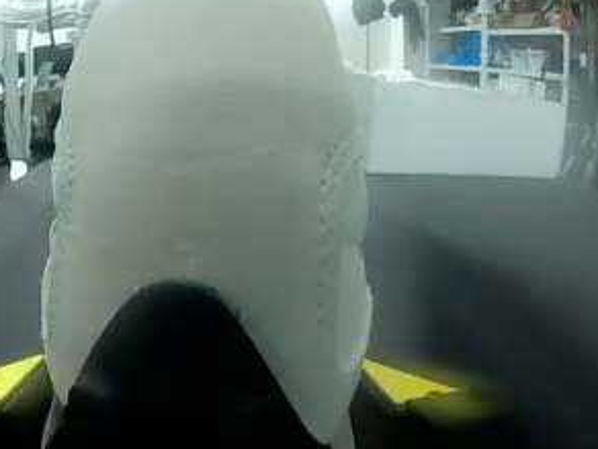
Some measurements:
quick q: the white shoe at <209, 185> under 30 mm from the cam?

no

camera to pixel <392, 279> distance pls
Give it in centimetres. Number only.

22.8

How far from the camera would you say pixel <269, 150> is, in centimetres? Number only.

6.6

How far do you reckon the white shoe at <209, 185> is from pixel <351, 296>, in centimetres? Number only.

3.6

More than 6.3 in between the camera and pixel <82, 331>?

no

